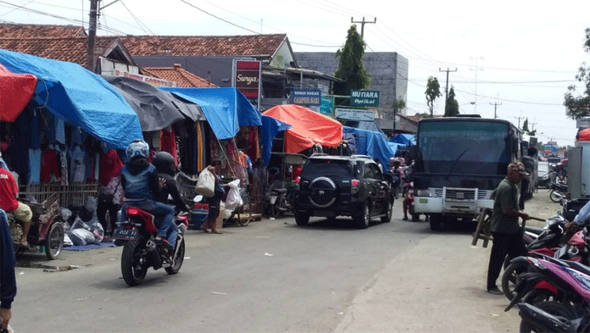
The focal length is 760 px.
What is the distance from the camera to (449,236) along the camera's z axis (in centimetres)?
1905

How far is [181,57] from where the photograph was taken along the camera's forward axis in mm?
48531

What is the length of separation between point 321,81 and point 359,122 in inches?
402

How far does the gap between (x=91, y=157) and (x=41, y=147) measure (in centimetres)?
157

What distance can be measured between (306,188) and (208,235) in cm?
337

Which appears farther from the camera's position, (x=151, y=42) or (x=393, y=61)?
(x=393, y=61)

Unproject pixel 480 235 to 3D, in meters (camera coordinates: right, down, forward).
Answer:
(2.75, 1.02, 11.23)

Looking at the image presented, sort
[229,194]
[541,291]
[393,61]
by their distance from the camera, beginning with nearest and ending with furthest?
1. [541,291]
2. [229,194]
3. [393,61]

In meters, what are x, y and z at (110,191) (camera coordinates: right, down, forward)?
(-3.86, 0.51, 15.83)

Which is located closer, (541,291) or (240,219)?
(541,291)

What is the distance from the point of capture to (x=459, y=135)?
20.2 m

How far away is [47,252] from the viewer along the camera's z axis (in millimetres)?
12625

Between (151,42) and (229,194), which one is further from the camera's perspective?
(151,42)

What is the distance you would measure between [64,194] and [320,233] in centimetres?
668

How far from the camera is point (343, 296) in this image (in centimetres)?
1008

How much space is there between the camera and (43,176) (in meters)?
14.6

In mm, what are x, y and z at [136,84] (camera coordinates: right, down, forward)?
(-3762, -1957, 18000)

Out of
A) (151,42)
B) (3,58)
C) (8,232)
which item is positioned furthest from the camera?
(151,42)

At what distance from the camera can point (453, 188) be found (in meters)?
19.8

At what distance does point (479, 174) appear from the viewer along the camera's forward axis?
64.6 feet

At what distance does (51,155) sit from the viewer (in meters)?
14.7

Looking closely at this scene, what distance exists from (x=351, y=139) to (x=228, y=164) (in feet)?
44.9

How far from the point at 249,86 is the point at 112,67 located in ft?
20.4
